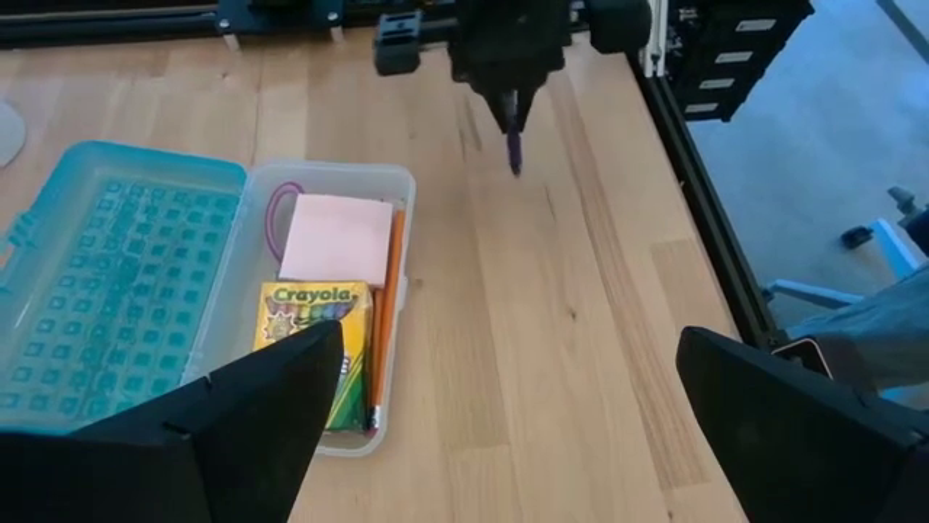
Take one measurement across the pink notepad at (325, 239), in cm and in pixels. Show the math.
True size ≈ 7.4 cm
Edge pixels: (288, 235), (387, 246)
Size in pixels = √((387 - 288)² + (246 - 235)²) = 100 px
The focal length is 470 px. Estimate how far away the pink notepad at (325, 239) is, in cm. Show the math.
Distance from the camera = focal length × true size / size in pixels = 470 × 7.4 / 100 = 34.8 cm
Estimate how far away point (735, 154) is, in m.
1.463
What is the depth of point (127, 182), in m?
0.384
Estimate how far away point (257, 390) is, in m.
0.072
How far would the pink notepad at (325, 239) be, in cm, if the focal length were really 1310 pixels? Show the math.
Distance from the camera = focal length × true size / size in pixels = 1310 × 7.4 / 100 = 96.9 cm
